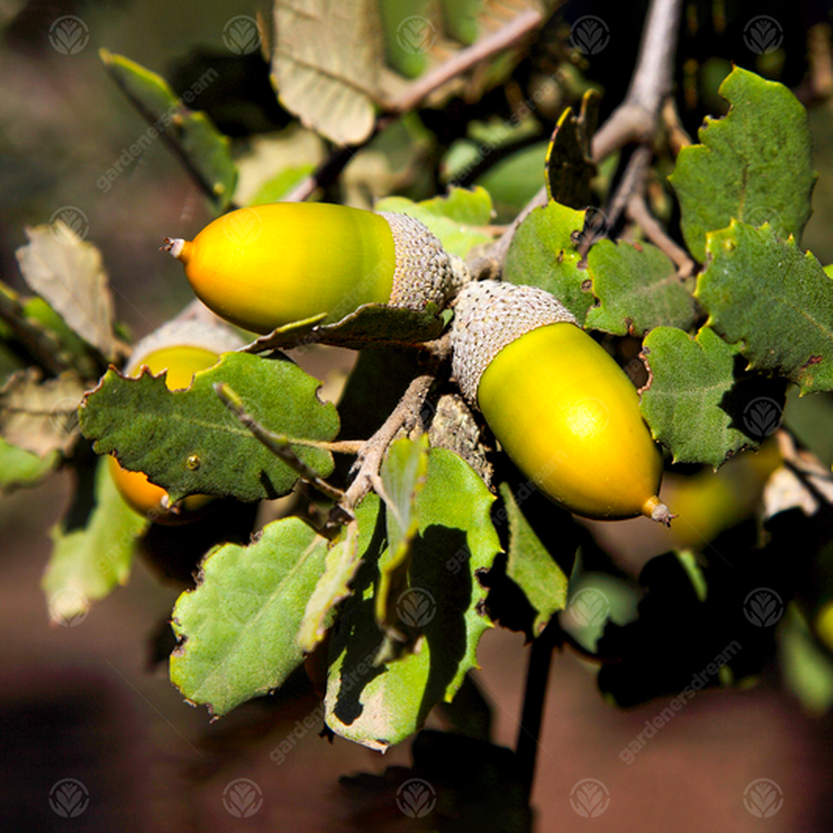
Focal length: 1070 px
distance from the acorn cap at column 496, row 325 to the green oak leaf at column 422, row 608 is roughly 28 mm
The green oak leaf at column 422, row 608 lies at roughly 101 mm from the camera.
